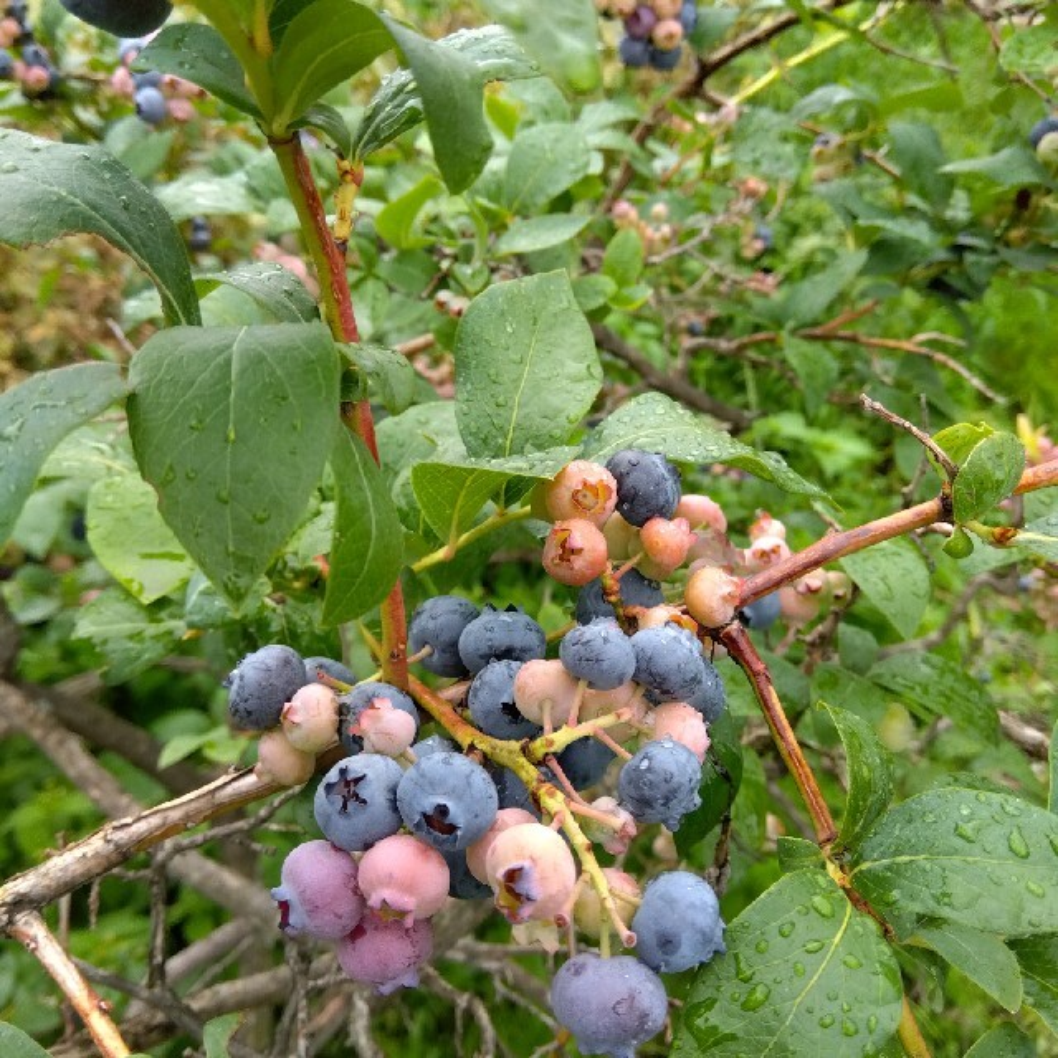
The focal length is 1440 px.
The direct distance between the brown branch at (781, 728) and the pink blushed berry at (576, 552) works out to 0.045 m.
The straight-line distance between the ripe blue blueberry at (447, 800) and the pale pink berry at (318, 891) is 0.028 m.
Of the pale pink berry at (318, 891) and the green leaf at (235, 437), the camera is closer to the green leaf.
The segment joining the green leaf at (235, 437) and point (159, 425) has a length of 0.012 m.
